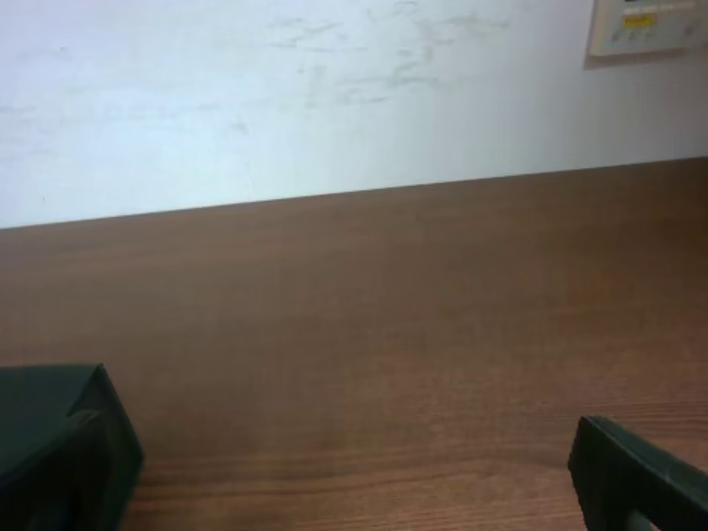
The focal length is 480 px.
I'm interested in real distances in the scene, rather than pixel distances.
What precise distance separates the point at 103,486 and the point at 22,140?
23.78 inches

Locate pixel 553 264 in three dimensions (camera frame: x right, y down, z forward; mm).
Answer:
(188, -1, 455)

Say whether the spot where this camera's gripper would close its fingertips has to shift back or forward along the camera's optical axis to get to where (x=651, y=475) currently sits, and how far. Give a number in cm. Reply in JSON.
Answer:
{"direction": "back", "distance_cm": 2.2}

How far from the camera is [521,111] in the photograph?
0.59 meters

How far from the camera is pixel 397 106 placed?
0.58m

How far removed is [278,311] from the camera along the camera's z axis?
1.387ft

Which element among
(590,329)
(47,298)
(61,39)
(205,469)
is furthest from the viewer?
(61,39)

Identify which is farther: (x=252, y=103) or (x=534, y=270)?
(x=252, y=103)

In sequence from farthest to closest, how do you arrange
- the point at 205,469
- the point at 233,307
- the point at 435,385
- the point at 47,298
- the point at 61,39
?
1. the point at 61,39
2. the point at 47,298
3. the point at 233,307
4. the point at 435,385
5. the point at 205,469

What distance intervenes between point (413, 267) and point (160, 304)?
0.798 ft

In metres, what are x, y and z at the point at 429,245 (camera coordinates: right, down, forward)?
(0.079, -0.021, 0.501)

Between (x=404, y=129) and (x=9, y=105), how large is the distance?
1.513 feet

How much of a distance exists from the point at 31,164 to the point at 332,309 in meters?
0.43

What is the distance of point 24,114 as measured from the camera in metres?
0.54

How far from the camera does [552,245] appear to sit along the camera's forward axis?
1.588 feet

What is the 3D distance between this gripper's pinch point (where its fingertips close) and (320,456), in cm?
21.6

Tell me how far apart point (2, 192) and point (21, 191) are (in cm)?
2.3

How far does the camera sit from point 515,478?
10.74 inches

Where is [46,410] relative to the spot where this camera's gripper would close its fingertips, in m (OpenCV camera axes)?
(-0.147, 0.036, 0.132)

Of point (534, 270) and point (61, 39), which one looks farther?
point (61, 39)

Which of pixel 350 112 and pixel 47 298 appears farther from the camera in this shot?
pixel 350 112

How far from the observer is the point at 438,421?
1.020 ft

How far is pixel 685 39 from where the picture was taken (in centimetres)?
54.3

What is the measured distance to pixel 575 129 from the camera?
0.61m

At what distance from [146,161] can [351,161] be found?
0.837ft

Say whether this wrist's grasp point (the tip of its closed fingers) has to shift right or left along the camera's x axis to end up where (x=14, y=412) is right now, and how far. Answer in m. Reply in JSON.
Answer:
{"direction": "left", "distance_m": 0.164}

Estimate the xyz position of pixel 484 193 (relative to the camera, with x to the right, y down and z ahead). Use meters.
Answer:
(0.161, -0.089, 0.597)
